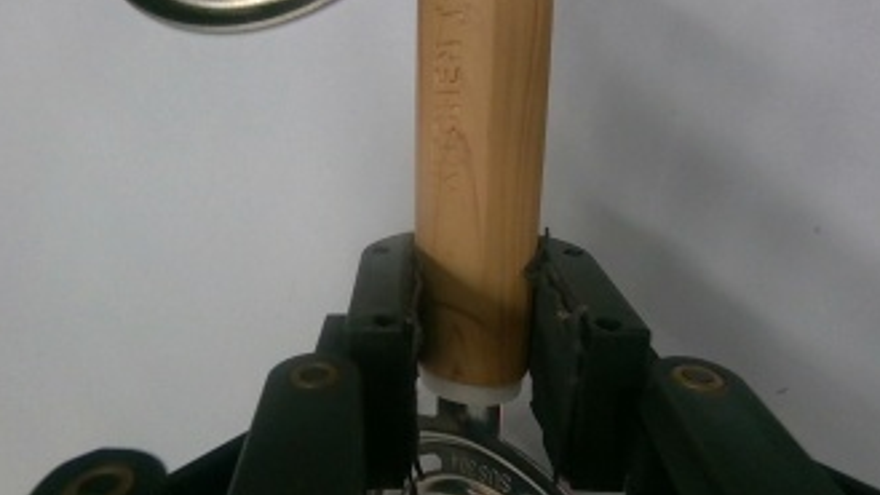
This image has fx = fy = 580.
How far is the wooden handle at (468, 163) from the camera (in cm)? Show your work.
True size: about 1.9 cm
Opposite edges: (419, 162), (542, 166)
Size in pixels = sqrt((542 - 419)^2 + (166 - 162)^2) = 123 px
Distance from the camera = focal length * true size / size in pixels = 580 * 1.9 / 123 = 9.0 cm
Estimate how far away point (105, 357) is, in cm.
18.4
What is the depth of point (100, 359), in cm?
18.5
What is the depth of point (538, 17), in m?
0.087
